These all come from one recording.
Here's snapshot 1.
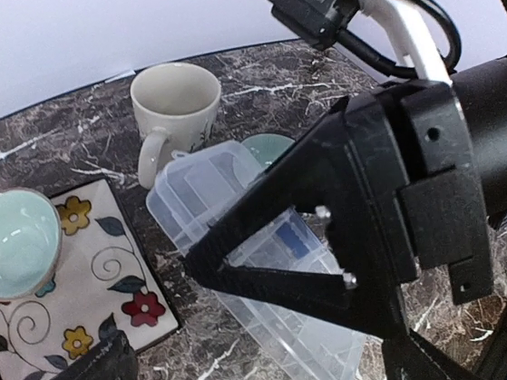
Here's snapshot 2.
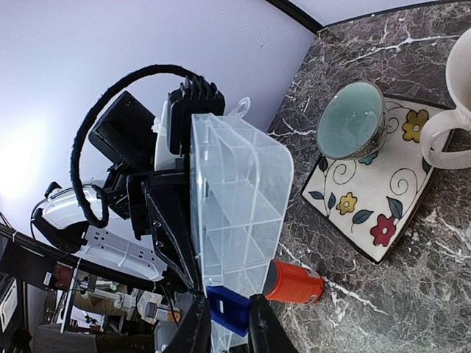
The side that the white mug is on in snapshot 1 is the left.
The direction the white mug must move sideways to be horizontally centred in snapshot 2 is left.
